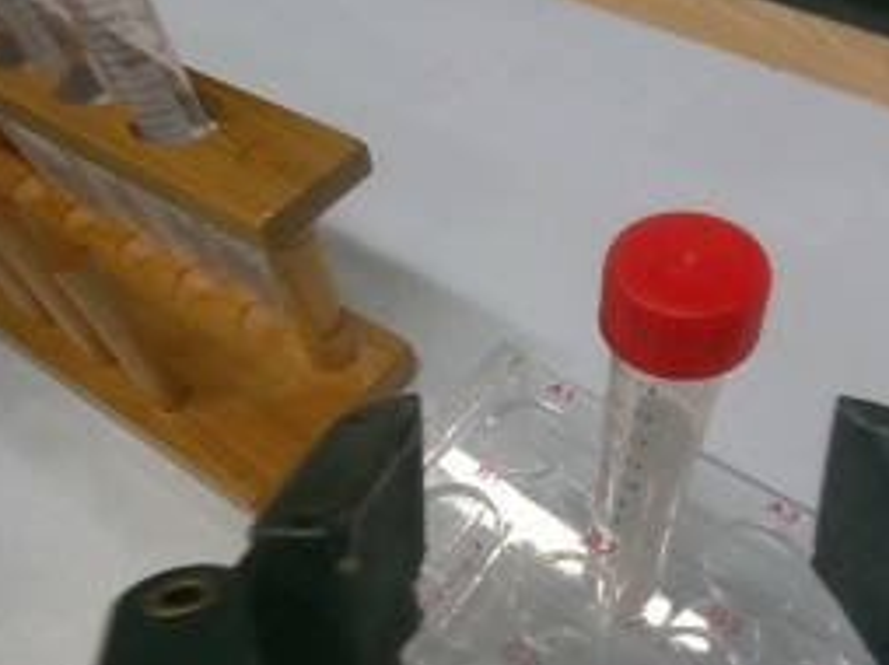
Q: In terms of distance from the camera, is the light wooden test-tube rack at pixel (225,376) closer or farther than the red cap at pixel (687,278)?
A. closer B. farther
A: B.
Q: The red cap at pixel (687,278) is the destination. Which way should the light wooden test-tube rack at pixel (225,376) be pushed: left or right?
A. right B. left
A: A.
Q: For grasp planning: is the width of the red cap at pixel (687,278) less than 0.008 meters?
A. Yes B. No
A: B.
